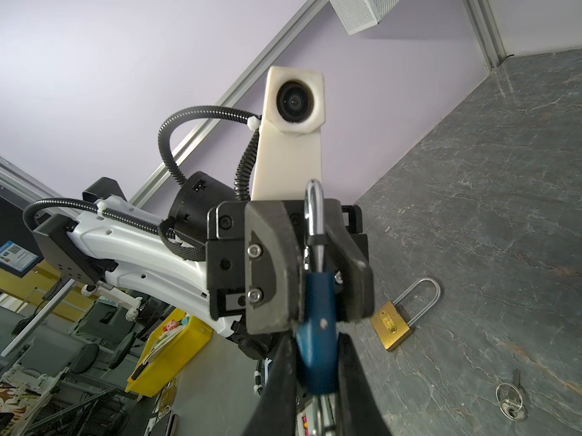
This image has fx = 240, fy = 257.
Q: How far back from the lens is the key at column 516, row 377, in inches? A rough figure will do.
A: 9 inches from the camera.
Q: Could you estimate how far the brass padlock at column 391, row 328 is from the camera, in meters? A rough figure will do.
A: Somewhere near 0.35 meters.
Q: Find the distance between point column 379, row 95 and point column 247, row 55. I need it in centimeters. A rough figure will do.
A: I get 33 centimeters.
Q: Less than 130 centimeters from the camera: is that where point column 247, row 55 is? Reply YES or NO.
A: YES
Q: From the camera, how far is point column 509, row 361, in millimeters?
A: It's roughly 244 millimeters from the lens.
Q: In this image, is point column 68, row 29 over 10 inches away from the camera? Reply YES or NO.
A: YES
